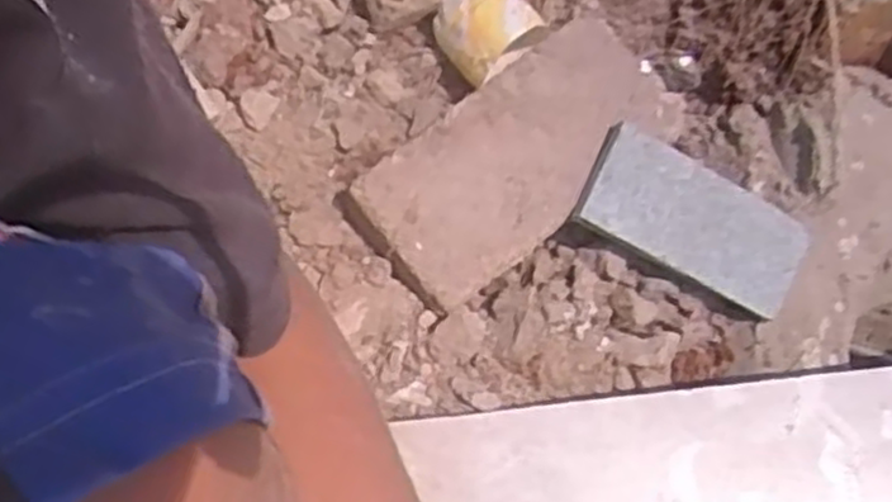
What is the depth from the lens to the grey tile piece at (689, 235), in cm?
58.6
